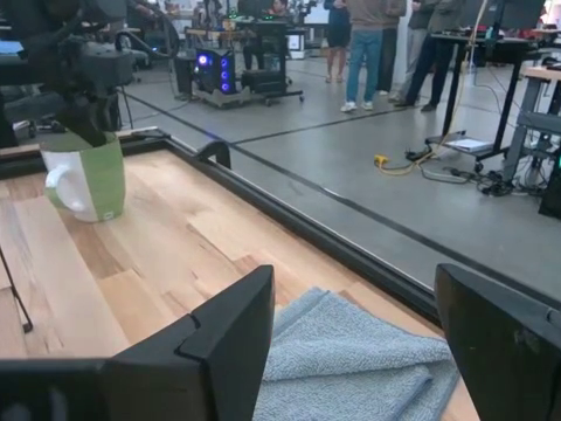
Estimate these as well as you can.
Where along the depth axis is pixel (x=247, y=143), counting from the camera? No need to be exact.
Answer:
About 144 inches
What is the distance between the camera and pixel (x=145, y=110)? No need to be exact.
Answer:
About 187 inches
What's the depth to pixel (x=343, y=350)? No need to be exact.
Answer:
About 12 inches
